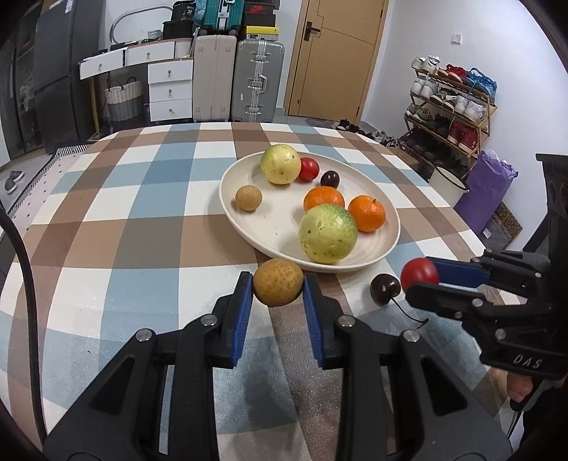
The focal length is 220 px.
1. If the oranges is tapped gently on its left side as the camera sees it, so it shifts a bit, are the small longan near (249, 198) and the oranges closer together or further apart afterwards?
further apart
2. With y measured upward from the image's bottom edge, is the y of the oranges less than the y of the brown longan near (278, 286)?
no
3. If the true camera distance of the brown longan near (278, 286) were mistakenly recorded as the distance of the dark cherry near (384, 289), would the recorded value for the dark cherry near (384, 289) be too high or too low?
too low
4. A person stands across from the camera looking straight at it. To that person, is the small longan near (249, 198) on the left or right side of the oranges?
right
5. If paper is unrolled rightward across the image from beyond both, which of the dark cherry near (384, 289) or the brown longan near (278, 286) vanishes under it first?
the brown longan
